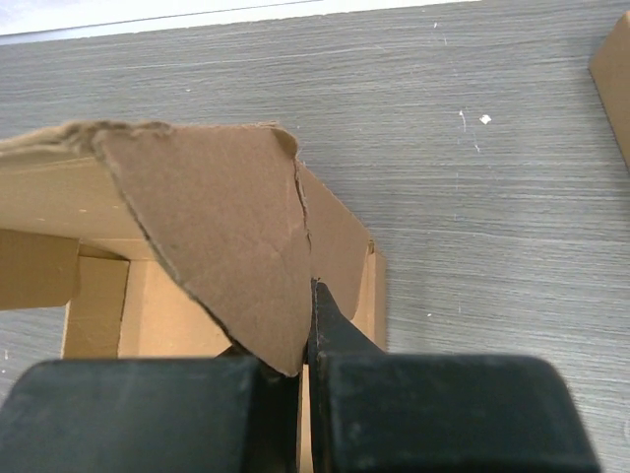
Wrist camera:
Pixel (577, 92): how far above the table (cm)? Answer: 0.0 centimetres.
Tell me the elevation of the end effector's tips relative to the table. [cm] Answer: 17.6 centimetres.
